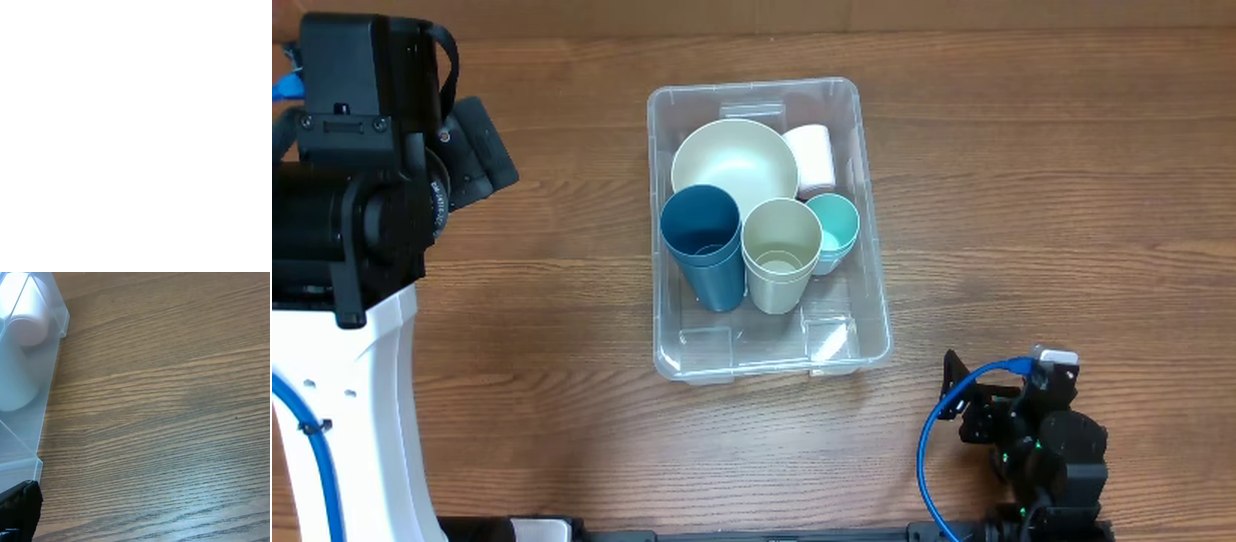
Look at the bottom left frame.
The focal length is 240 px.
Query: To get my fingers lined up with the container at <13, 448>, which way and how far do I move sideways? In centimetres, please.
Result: left: 12.7 cm
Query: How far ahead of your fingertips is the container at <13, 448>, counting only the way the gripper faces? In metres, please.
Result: around 0.110 m
